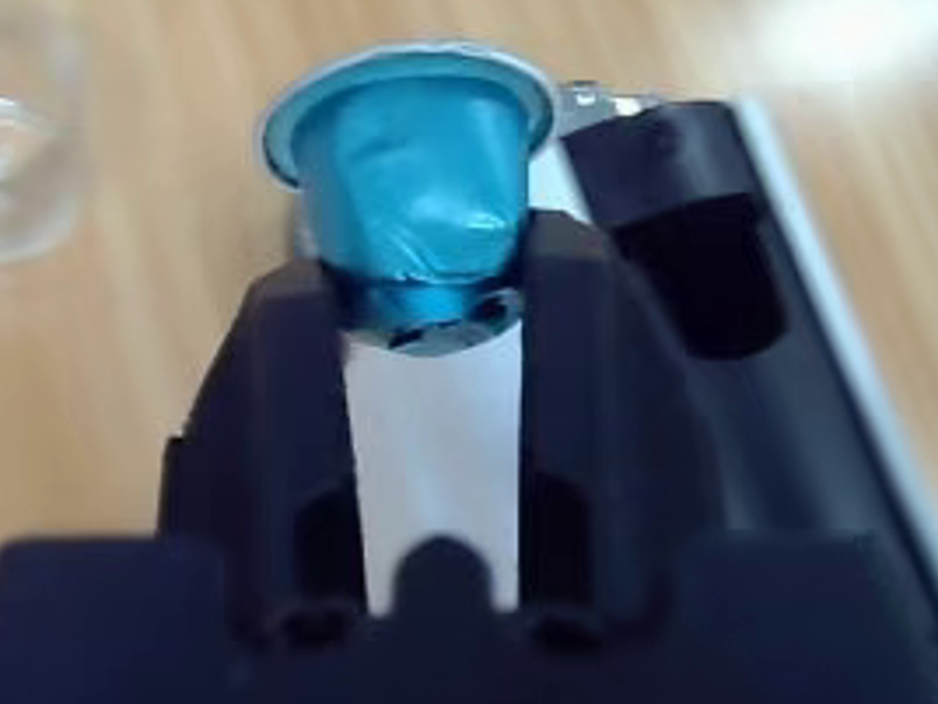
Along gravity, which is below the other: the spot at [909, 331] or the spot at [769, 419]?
The spot at [909, 331]
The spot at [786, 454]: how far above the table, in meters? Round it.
Approximately 0.22 metres
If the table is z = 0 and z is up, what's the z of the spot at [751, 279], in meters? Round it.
Approximately 0.21 metres
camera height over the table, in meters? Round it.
Approximately 0.41 metres
